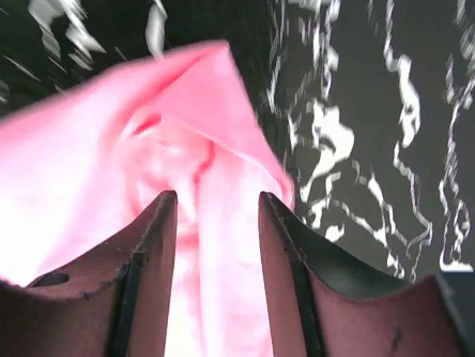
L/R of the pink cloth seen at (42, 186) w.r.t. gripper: left
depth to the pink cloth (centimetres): 21.1
